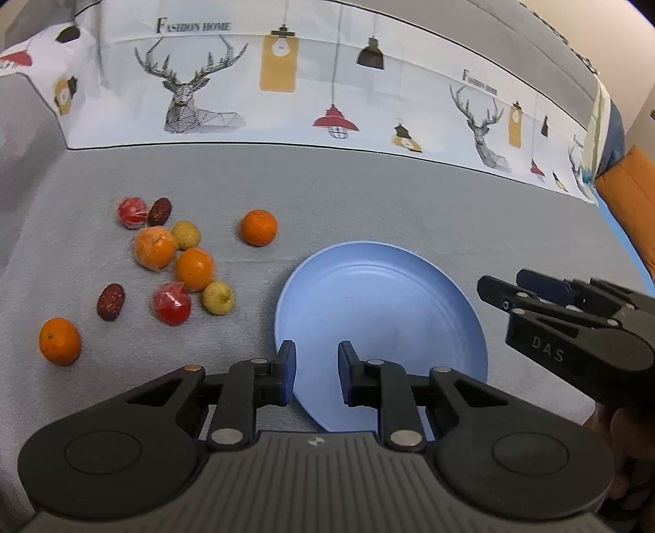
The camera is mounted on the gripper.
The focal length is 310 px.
Of pixel (x=114, y=240) and pixel (x=256, y=144), the lower depth value goes to pixel (x=114, y=240).
Measured from the camera, pixel (x=408, y=236) is 36.1 cm away.
The depth at pixel (x=282, y=211) is 33.3 cm.
Comparing how far pixel (x=489, y=307) and pixel (x=81, y=401) are from the camera, the nearer is pixel (x=81, y=401).
Pixel (x=123, y=225) lies at roughly 26.6 cm from the camera.
The distance of pixel (x=123, y=225) from pixel (x=489, y=307) is about 41.9 cm.
